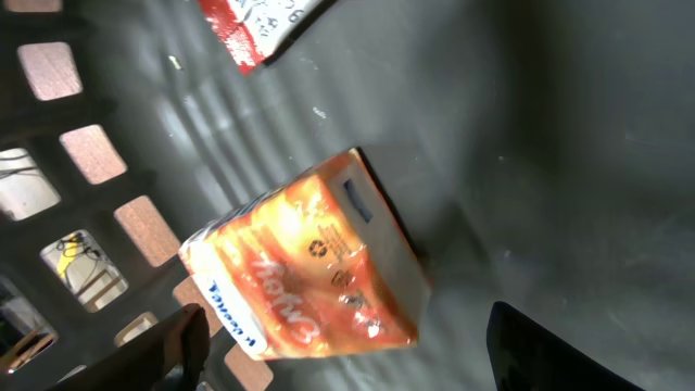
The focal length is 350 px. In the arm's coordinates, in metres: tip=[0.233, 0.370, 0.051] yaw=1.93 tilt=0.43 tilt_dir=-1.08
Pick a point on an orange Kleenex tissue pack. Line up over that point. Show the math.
Orange Kleenex tissue pack: at (302, 265)
Spot straight below the gripper: (348, 315)
Error right in the picture ~ -0.015 m
Error up in the picture ~ 0.012 m
Picture right, in the arm's axes = (cos(yaw), sin(yaw)) = (cos(1.93), sin(1.93)) = (-0.352, 0.936)
Picture up, in the arm's axes = (-sin(yaw), cos(yaw)) = (-0.936, -0.352)
Move = error right * picture right + error up * picture up = -0.015 * (-0.352, 0.936) + 0.012 * (-0.936, -0.352) = (-0.006, -0.018) m
New position = tip + move = (0.233, 0.370) + (-0.006, -0.018) = (0.227, 0.352) m
Length of the move = sqrt((-0.006)**2 + (-0.018)**2) = 0.019 m
Already lined up (within 0.02 m)? 0.019 < 0.02, so yes
